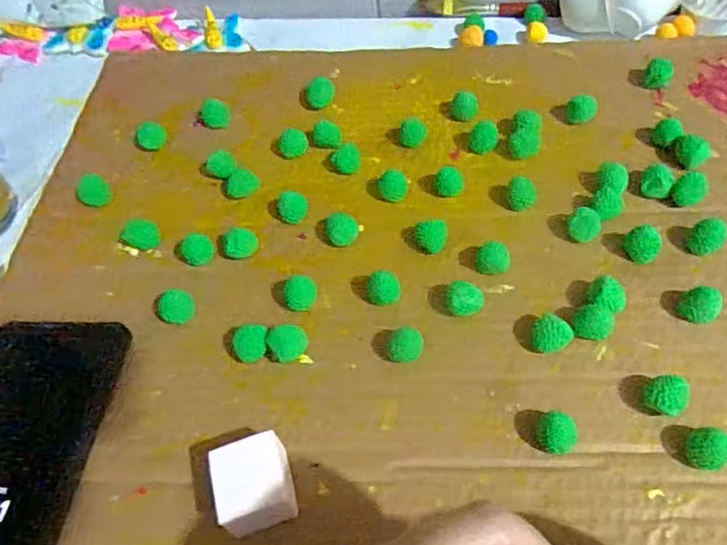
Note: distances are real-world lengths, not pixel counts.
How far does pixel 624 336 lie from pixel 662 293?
38mm

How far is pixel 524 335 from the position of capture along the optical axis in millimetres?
308

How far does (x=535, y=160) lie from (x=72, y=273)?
0.308 m

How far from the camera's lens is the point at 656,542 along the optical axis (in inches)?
9.62

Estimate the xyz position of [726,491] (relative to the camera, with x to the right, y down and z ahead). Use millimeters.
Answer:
(167, 101, 250)

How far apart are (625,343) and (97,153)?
380 millimetres

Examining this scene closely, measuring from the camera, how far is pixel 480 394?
29.1 centimetres

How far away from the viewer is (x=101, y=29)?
52.7cm

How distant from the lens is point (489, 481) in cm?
26.5

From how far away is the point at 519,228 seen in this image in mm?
353

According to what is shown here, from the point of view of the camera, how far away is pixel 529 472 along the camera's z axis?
266 mm

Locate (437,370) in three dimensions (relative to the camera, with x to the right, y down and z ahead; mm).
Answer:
(39, 52, 300)

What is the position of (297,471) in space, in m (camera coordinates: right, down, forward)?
(-0.032, 0.096, 0.279)

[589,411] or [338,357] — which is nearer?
[589,411]

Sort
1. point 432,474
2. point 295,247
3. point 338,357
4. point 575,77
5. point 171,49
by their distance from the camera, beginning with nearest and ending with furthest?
point 432,474
point 338,357
point 295,247
point 575,77
point 171,49

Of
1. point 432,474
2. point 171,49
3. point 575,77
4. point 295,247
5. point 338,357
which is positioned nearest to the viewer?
point 432,474

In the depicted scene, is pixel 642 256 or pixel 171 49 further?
pixel 171 49

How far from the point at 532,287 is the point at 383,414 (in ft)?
0.377

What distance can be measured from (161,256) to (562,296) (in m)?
0.247

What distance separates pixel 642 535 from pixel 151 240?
32.1 centimetres

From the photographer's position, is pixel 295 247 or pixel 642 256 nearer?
pixel 642 256

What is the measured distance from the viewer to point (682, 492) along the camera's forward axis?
0.253m

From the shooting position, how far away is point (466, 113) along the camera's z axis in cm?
40.8
